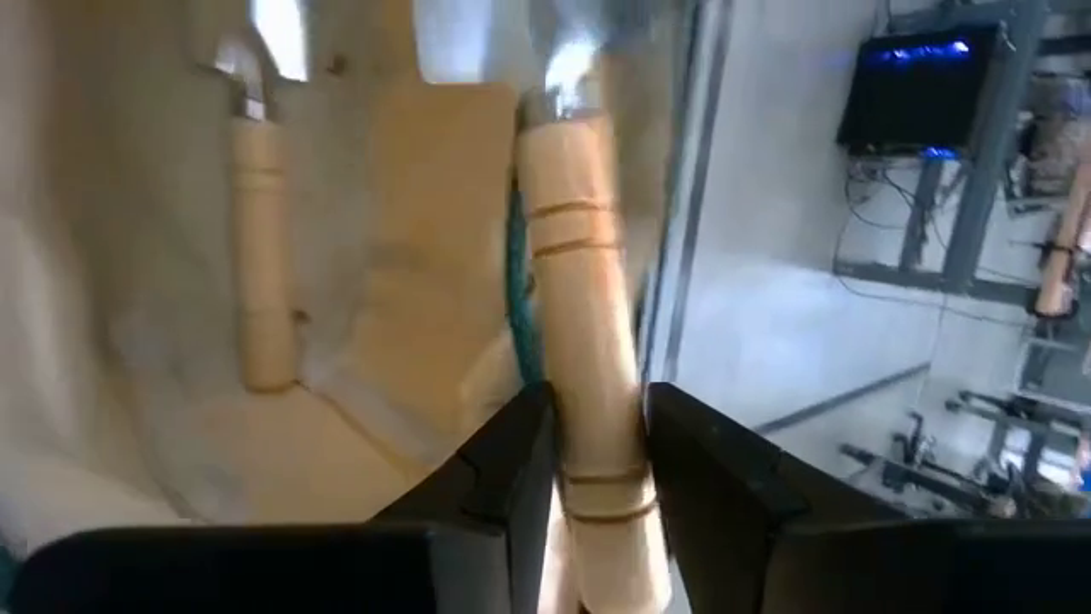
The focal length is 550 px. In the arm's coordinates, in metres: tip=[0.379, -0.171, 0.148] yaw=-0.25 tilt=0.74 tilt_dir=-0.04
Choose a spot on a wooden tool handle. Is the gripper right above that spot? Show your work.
Wooden tool handle: pixel (582, 324)
Going straight down, the gripper lands at: (335, 294)
Offset right in the picture ≈ -0.011 m (as if seen from straight overhead; perspective puts the point's pixel right of the landing spot)
Offset up in the picture ≈ 0.018 m (as if seen from straight overhead; perspective puts the point's pixel below the landing spot)
Picture right, in the arm's axes = (cos(yaw), sin(yaw)) = (cos(-0.25), sin(-0.25)) = (0.969, -0.247)
Picture up, in the arm's axes = (-sin(yaw), cos(yaw)) = (0.247, 0.969)
Move = offset right · picture right + offset up · picture up = -0.011 · (0.969, -0.247) + 0.018 · (0.247, 0.969) = (-0.006, 0.020) m
Goal = tip + move = (0.379, -0.171) + (-0.006, 0.020) = (0.373, -0.151) m
Distance to move = √((-0.006)² + 0.020²) = 0.021 m
Lined up (within 0.02 m)? 0.021 ≥ 0.02, so no
